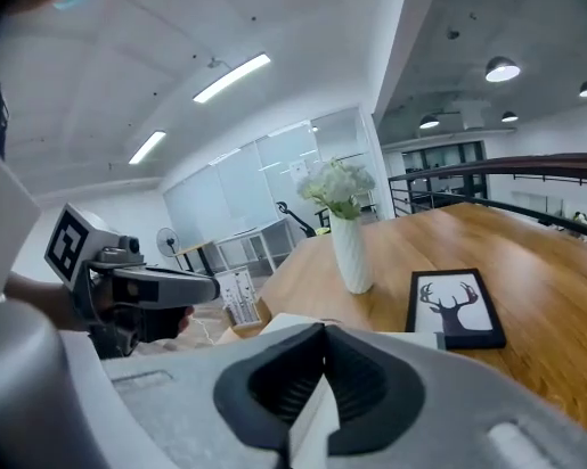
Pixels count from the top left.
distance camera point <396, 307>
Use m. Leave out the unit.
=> 0.28
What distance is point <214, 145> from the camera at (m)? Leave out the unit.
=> 3.69
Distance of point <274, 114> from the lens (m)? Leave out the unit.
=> 3.10
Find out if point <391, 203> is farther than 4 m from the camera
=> no
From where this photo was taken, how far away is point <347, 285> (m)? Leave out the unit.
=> 0.39
